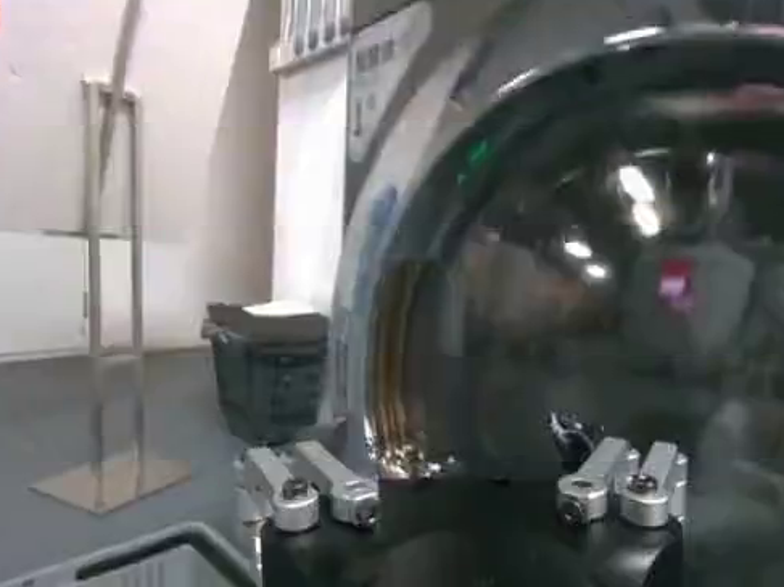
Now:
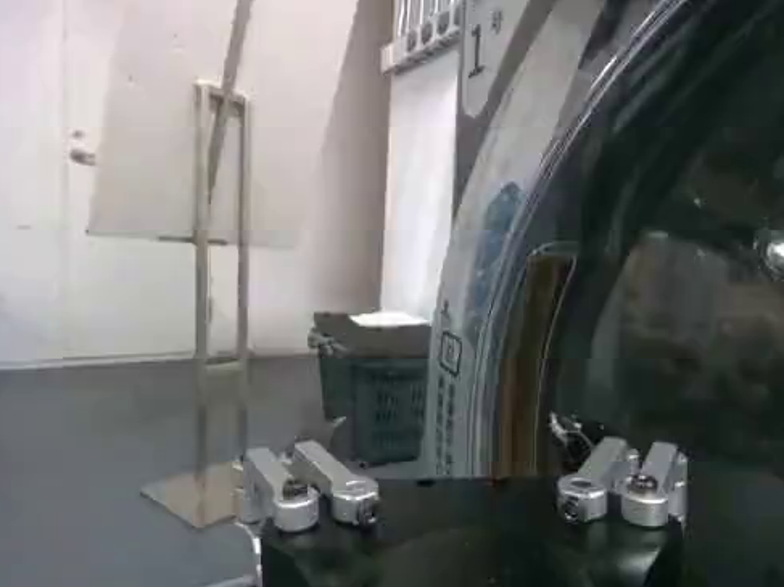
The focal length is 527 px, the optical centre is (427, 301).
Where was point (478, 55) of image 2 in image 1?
[355, 119]
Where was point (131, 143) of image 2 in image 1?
[15, 138]
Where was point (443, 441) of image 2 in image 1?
[336, 378]
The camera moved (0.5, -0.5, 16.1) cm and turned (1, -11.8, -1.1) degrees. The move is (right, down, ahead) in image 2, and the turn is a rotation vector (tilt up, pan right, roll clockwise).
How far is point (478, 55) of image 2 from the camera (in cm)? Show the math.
In image 1: (355, 119)
Lens distortion: small
Corrected for the turn = (355, 119) rotated by (-1, 11.8, 1.1) degrees = (468, 130)
Shift in y = 130 − 55 = 75 px
Pixels from centre = 130 − 301 = -171 px
Depth = (focal length × move down − pixels from centre × move ahead) / shift = (527 × (-0.5) − (-171) × 16.1) / 75 = (-263.5 − (-2753.1)) / 75 = 2489.6 / 75 = 33.2 cm
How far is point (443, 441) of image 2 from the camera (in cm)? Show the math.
In image 1: (336, 378)
Lens distortion: small
Corrected for the turn = (336, 378) rotated by (-1, 11.8, 1.1) degrees = (444, 386)
Shift in y = 386 − 441 = -55 px
Pixels from centre = 386 − 301 = 85 px
Depth = (focal length × move down − pixels from centre × move ahead) / shift = (527 × (-0.5) − 85 × 16.1) / (-55) = (-263.5 − 1368.5) / (-55) = -1632 / (-55) = 29.7 cm
